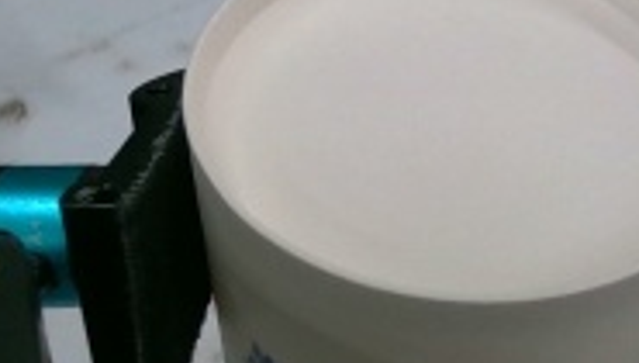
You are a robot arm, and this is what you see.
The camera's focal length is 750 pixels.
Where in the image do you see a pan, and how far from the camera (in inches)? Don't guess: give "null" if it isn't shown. null
Who is nearer to the camera, point (388, 299) or point (84, 57)? point (388, 299)
Where in the image do you see the cup, and how far from the camera (in inches)? Don't guess: give "null" if it isn't shown. (468, 264), 2.8 in
How far off is point (316, 39) from whoever took this picture? 3.7 in
